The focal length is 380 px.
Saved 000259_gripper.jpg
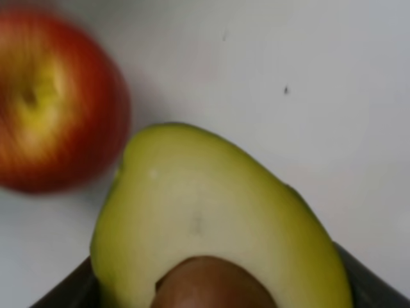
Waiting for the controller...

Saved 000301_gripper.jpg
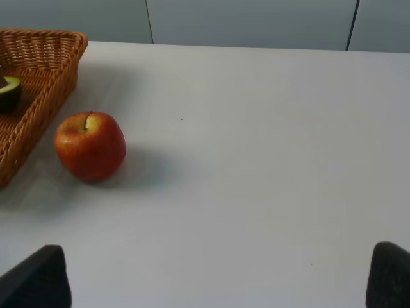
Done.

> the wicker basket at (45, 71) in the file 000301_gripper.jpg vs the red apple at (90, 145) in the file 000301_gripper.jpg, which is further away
The wicker basket
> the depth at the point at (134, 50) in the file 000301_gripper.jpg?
About 67.4 centimeters
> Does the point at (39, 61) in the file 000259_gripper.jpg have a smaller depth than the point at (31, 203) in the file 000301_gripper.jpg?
Yes
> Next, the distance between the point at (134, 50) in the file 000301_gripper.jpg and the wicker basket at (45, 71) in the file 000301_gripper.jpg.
About 15.0 centimeters
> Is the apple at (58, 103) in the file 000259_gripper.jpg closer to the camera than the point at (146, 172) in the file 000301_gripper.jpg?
Yes
